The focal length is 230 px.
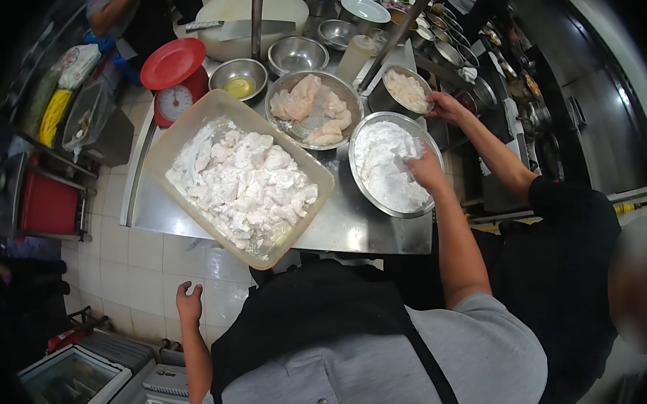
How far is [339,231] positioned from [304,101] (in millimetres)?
325

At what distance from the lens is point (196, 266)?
3.821ft

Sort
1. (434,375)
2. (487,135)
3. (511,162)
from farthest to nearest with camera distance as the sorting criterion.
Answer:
1. (487,135)
2. (511,162)
3. (434,375)

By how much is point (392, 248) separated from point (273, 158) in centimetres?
37.0

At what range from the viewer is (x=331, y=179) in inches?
17.81

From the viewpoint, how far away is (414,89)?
22.63 inches

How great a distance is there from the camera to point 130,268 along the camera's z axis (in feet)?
3.526

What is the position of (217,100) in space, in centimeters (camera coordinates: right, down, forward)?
(-24.9, -24.1, 45.5)

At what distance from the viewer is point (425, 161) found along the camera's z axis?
417mm

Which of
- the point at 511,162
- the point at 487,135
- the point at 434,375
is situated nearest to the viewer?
the point at 434,375

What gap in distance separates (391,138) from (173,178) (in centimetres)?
55.1

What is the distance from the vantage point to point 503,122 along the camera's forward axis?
1066 mm

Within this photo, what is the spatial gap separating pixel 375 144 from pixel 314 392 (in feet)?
1.723

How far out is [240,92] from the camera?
1.775 ft

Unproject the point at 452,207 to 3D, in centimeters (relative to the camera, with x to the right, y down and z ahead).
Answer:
(24.0, 0.8, 37.8)

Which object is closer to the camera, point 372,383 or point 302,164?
point 372,383

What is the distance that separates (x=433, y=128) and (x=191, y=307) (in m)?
1.644

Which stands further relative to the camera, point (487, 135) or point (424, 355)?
point (487, 135)

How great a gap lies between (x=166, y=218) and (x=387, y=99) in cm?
64.5

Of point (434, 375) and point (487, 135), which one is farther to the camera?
point (487, 135)

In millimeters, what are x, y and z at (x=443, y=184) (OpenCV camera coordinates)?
(228, -37, 394)

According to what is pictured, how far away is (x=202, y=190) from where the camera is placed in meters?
0.463

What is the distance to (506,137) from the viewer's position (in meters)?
1.047
